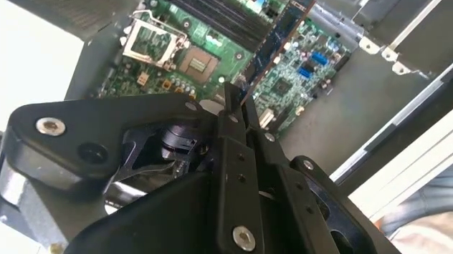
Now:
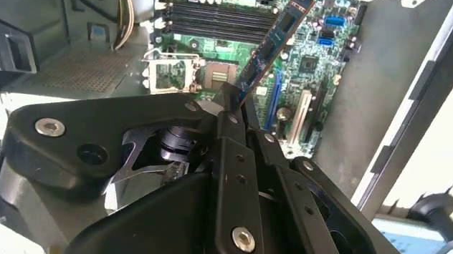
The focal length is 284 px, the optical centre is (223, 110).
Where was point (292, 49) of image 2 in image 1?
[274, 67]
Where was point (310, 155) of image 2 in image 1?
hidden
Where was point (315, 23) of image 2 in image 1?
[303, 54]
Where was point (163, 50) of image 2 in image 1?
[154, 15]
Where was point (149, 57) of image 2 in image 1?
[137, 16]
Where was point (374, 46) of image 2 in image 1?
[344, 94]
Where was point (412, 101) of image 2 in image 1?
[366, 152]
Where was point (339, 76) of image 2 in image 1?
[302, 109]
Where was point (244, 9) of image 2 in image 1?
[248, 12]
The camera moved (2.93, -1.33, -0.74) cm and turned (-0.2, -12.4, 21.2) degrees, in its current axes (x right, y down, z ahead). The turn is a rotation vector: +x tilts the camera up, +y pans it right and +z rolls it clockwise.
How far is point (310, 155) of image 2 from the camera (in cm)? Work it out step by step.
In image 1: hidden, so can't triangulate
Depth ≈ 43.4 cm
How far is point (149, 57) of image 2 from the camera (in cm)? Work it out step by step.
In image 1: (137, 16)
Lens distortion: small
Corrected for the turn = (137, 16) rotated by (0.2, 12.4, -21.2) degrees = (173, 44)
Disparity in x = 173 − 149 = 24 px
Pixels from centre = 173 − 223 = -50 px
Depth = (focal length × move right − pixels from centre × move ahead) ÷ disparity = (284 × 2.93 − (-50) × (-0.74)) ÷ 24 = (832.12 − 37) ÷ 24 = 795.12 ÷ 24 = 33.1 cm
